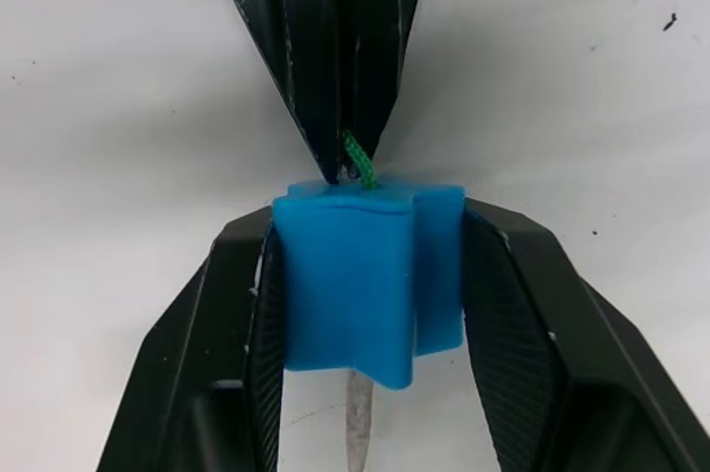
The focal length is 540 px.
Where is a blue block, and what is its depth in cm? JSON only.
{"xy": [373, 269], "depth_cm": 7.9}
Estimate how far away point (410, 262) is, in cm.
7.8
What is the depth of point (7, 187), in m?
0.105
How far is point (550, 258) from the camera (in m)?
0.070
